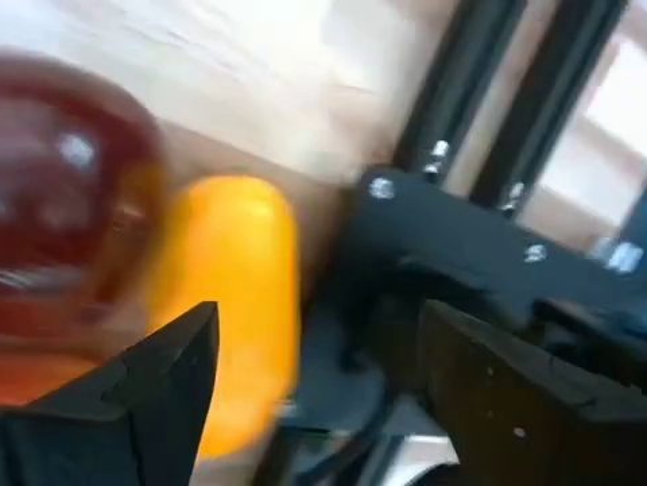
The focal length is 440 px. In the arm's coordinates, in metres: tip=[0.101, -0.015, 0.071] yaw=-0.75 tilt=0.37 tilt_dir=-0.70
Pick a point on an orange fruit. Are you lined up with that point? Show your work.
Orange fruit: pixel (228, 297)
Spot straight below the gripper: (257, 257)
Gap right in the picture ≈ -0.012 m
Gap up in the picture ≈ -0.012 m
Picture right, in the arm's axes = (cos(yaw), sin(yaw)) = (cos(-0.75), sin(-0.75)) = (0.732, -0.682)
Picture up, in the arm's axes = (-sin(yaw), cos(yaw)) = (0.682, 0.732)
Move = gap right × picture right + gap up × picture up = -0.012 × (0.732, -0.682) + (-0.012) × (0.682, 0.732) = (-0.017, -0.001) m
Goal = tip + move = (0.101, -0.015) + (-0.017, -0.001) = (0.084, -0.016) m
Distance to move = √((-0.017)² + (-0.001)²) = 0.017 m
Lined up (within 0.02 m)? 0.017 < 0.02, so yes
